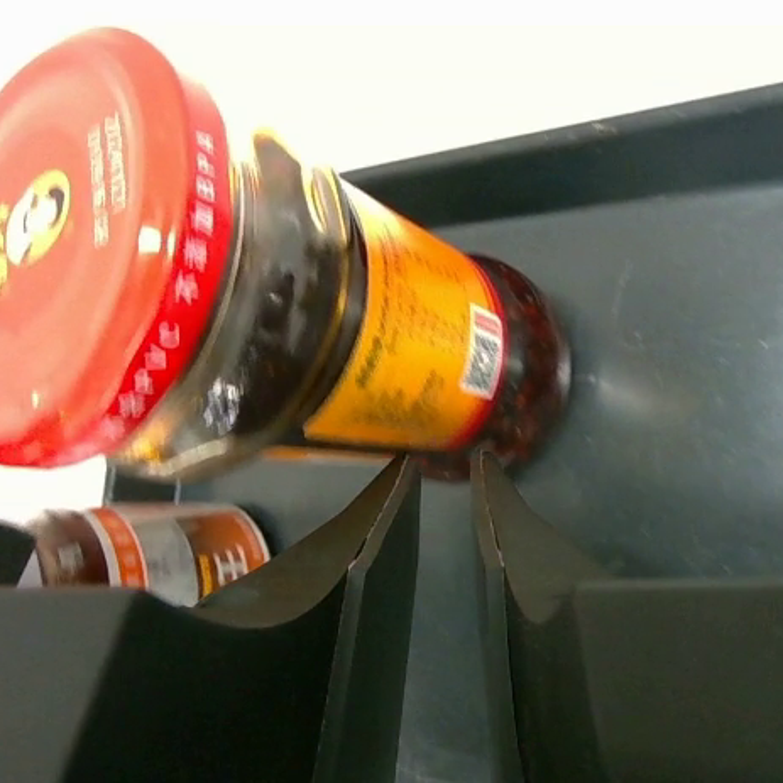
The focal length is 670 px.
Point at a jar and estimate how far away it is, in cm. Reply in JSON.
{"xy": [164, 296], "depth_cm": 7.9}
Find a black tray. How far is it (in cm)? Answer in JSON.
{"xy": [765, 262], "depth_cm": 17.1}
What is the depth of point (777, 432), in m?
0.16
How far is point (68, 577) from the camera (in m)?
0.17
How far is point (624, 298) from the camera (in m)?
0.19
